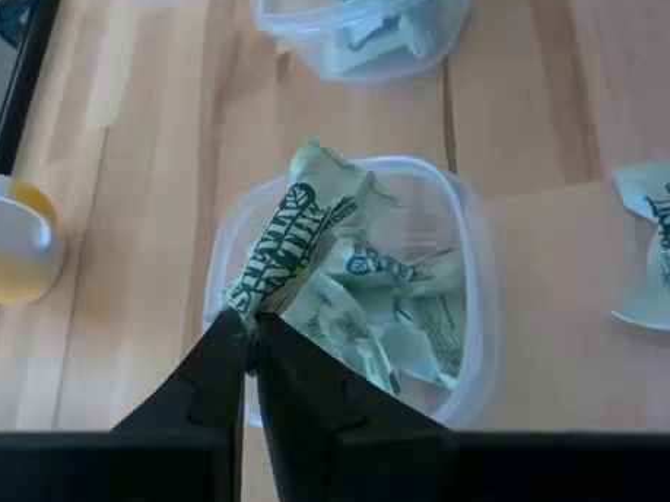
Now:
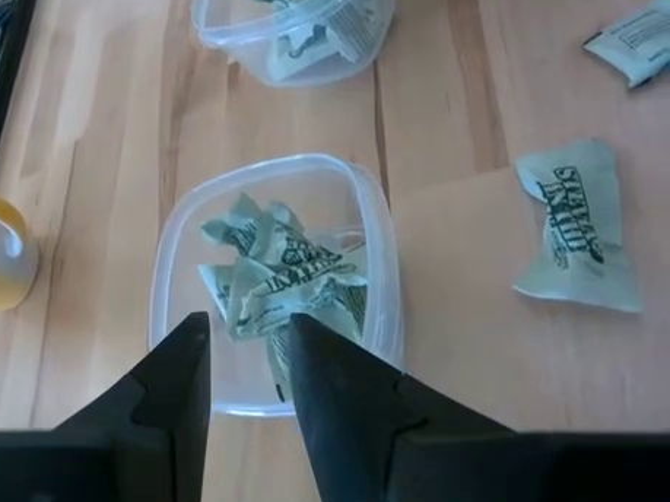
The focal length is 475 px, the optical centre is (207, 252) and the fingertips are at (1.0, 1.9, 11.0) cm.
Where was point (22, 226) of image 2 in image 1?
[52, 216]
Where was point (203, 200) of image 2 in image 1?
[263, 200]
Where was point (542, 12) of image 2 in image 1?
[645, 11]
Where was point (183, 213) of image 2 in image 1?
[241, 212]
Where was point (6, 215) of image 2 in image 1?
[37, 203]
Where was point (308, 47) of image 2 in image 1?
[371, 40]
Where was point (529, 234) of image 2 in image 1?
[630, 255]
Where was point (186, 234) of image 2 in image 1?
[242, 233]
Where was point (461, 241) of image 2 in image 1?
[547, 258]
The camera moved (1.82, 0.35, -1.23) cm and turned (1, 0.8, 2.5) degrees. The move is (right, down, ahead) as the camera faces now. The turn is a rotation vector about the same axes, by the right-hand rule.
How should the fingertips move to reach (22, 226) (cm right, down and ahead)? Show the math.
In image 1: (52, 216)
Lens distortion: small
With the camera's turn undone = (52, 216) rotated by (-1, -0.8, -2.5) degrees = (44, 231)
Disparity in x = 44 - 22 = 22 px
Pixels from centre = 44 - 207 = -163 px
Depth = (focal length * move right - pixels from centre * move ahead) / disparity = (475 * 1.82 - (-163) * (-1.23)) / 22 = (864.5 - 200.49) / 22 = 664.01 / 22 = 30.2 cm
Right of the camera = (x - centre x) * depth / focal length = (22 - 207) * 30.2 / 475 = -11.8 cm
Down from the camera = (y - centre y) * depth / focal length = (226 - 252) * 30.2 / 475 = -1.7 cm
From the fingertips = (right, down, depth) - fingertips = (-11.8, -1.7, 30.2) - (1.0, 1.9, 11.0) = (-12.8, -3.6, 19.2) cm
Would closing now pinch that exact spot? no
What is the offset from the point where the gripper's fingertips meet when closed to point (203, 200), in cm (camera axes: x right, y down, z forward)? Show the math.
In image 1: (263, 200)
Lens distortion: small
With the camera's turn undone = (263, 200) rotated by (-1, -0.8, -2.5) degrees = (254, 206)
Disparity in x = 254 - 203 = 51 px
Pixels from centre = 254 - 207 = 47 px
Depth = (focal length * move right - pixels from centre * move ahead) / disparity = (475 * 1.82 - 47 * (-1.23)) / 51 = (864.5 - (-57.81)) / 51 = 922.31 / 51 = 18.1 cm
Right of the camera = (x - centre x) * depth / focal length = (203 - 207) * 18.1 / 475 = -0.2 cm
Down from the camera = (y - centre y) * depth / focal length = (200 - 252) * 18.1 / 475 = -2.0 cm
From the fingertips = (right, down, depth) - fingertips = (-0.2, -2.0, 18.1) - (1.0, 1.9, 11.0) = (-1.2, -3.9, 7.1) cm
Would closing now pinch that exact spot? no
